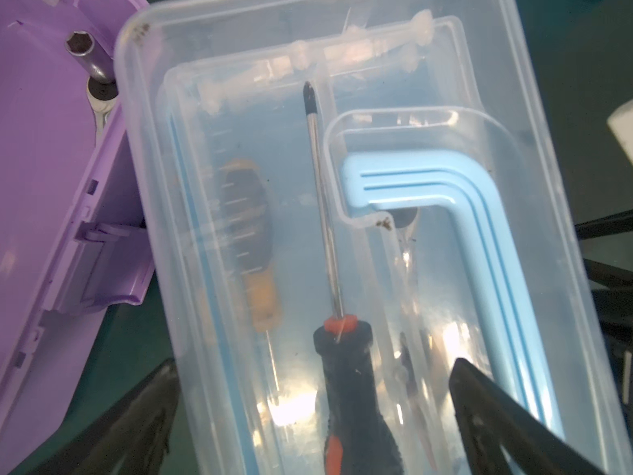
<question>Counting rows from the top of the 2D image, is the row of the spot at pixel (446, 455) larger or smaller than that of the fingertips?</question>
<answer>The row number is larger for the spot at pixel (446, 455).</answer>
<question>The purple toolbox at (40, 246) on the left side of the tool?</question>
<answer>yes</answer>
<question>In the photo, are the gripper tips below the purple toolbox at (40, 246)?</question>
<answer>Yes.</answer>
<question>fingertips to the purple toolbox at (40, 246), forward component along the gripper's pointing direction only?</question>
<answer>Looks like 10.3 centimeters.</answer>
